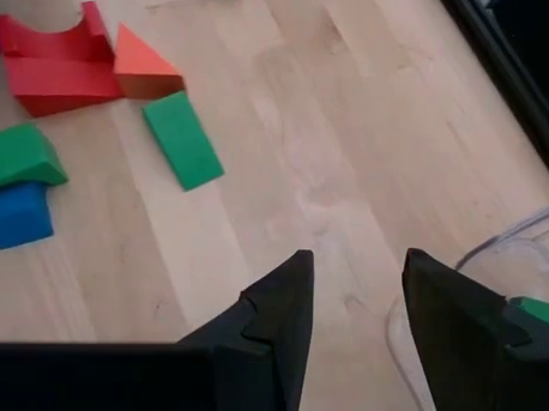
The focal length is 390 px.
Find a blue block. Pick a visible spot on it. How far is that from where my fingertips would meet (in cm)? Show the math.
Where the fingertips would meet: pixel (366, 263), depth ≈ 10.9 cm
Blue block: pixel (8, 219), depth ≈ 21.4 cm
Forward = object depth - fingertip depth = 21.4 - 10.9 = 10.5 cm
Right of the fingertips ≈ -18.8 cm
Down from the fingertips ≈ -0.6 cm
Total distance = √(forward² + right² + down²) = √(10.5² + (-18.8)² + (-0.6)²) = 21.5 cm
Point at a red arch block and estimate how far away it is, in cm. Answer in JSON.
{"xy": [80, 43], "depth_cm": 26.7}
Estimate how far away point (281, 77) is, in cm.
30.2
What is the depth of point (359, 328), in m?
0.247
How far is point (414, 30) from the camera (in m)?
0.344
